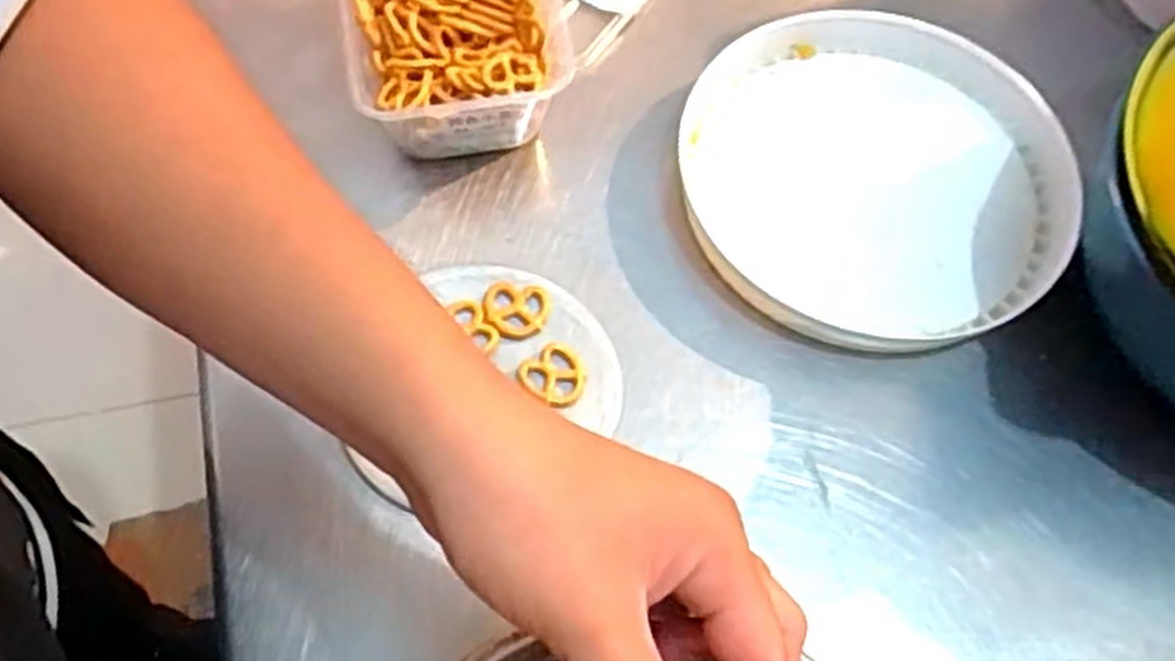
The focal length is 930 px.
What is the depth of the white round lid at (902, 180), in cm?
50.1
